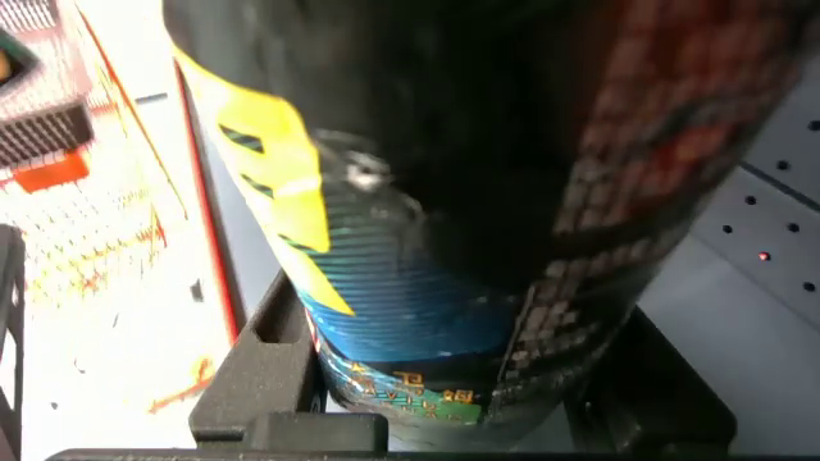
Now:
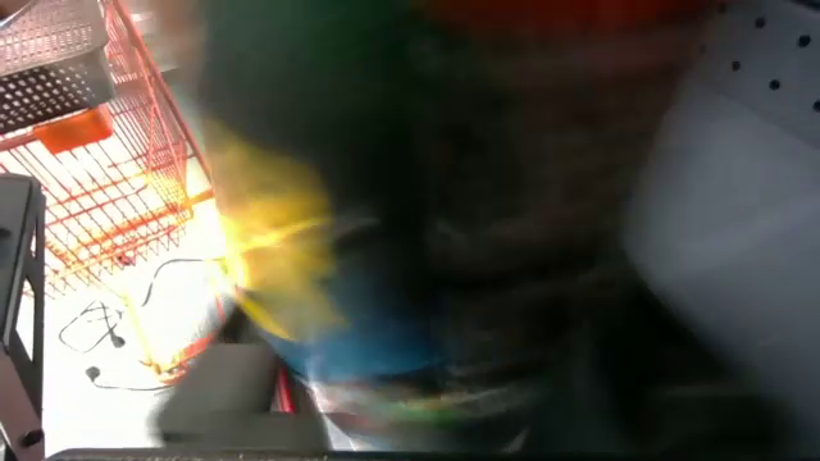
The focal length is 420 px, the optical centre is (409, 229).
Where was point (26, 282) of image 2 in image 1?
[8, 331]
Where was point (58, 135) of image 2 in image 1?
[35, 176]
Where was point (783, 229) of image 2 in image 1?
[665, 305]
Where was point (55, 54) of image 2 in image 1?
[39, 103]
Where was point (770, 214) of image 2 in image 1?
[657, 291]
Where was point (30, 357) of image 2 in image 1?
[11, 407]
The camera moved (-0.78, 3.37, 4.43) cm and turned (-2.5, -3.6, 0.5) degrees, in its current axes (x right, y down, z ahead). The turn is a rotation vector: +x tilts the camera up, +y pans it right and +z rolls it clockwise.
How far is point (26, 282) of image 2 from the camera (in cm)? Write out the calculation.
In image 1: (8, 331)
Lens distortion: small
Without the rotation = (8, 331) rotated by (2.5, 3.6, -0.5) degrees = (60, 310)
Parallax in x = 60 − 26 = 34 px
Pixels from centre = 60 − 409 = -349 px
Depth = (focal length × move right − pixels from centre × move ahead) ÷ parallax = (420 × (-0.78) − (-349) × 4.43) ÷ 34 = (-327.6 − (-1546.07)) ÷ 34 = 1218.47 ÷ 34 = 35.8 cm
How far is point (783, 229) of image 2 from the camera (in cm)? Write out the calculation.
In image 1: (665, 305)
Lens distortion: small
Without the rotation = (665, 305) rotated by (2.5, 3.6, -0.5) degrees = (701, 287)
Parallax in x = 701 − 783 = -82 px
Pixels from centre = 701 − 409 = 292 px
Depth = (focal length × move right − pixels from centre × move ahead) ÷ parallax = (420 × (-0.78) − 292 × 4.43) ÷ (-82) = (-327.6 − 1293.56) ÷ (-82) = -1621.16 ÷ (-82) = 19.8 cm
